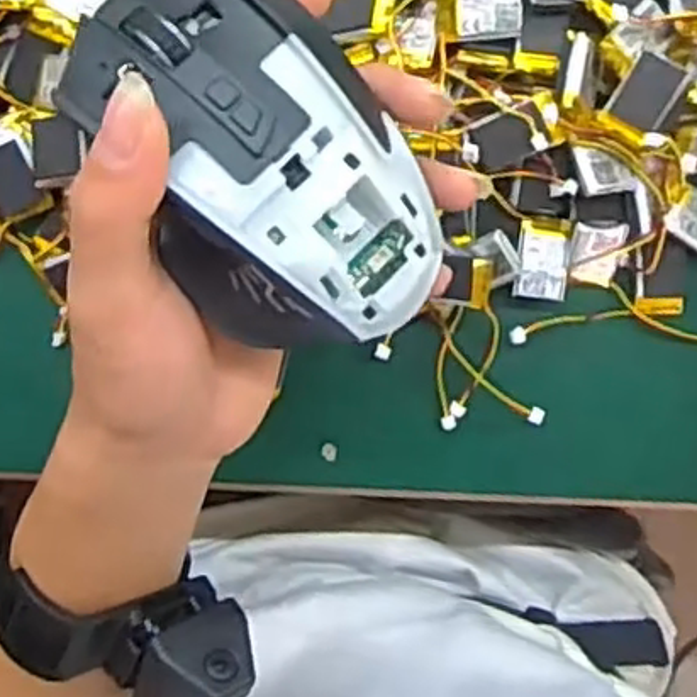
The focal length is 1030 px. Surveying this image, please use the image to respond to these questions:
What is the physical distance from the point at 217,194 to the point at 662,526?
1.106 metres

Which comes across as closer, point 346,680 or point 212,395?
point 212,395

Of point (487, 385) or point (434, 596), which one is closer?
point (487, 385)

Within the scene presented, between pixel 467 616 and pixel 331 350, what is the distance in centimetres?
15.0

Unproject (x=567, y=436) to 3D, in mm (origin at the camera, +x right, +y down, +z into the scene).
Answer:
(88, 35, 423)

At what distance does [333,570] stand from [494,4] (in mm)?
281

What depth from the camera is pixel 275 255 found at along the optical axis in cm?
26.4

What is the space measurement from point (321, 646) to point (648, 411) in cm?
18.2

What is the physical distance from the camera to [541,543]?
538 millimetres

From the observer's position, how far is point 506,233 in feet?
1.308

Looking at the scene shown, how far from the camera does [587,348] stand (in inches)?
16.46

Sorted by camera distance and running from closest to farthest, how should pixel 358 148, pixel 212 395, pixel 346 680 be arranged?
1. pixel 358 148
2. pixel 212 395
3. pixel 346 680

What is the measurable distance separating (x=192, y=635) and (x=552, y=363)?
0.175m

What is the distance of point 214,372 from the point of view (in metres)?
0.306

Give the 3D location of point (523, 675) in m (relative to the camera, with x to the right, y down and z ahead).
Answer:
(0.072, 0.135, 0.439)

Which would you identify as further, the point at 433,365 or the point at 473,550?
the point at 473,550

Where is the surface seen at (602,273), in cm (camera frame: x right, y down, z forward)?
(10.0, -3.0, 41.1)

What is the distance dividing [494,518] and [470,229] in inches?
7.39

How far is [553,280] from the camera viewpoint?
1.321 ft

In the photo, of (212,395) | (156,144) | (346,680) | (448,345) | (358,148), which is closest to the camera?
(156,144)

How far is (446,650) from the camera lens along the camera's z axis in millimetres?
465

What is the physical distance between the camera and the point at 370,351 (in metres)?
0.410

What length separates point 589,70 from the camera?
37.2 centimetres
